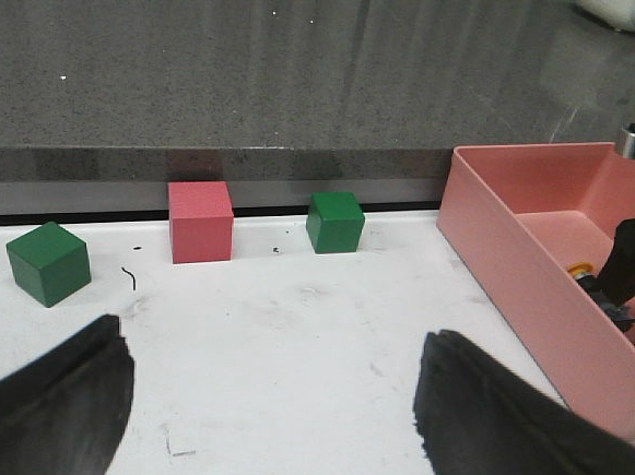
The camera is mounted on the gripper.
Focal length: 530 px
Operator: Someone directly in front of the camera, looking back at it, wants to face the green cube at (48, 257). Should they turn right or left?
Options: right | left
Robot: right
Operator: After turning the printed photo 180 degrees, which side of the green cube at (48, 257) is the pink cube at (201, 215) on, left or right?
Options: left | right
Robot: left
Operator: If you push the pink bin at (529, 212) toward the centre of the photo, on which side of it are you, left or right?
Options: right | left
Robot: right
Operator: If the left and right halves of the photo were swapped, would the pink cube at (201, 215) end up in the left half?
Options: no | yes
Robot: no
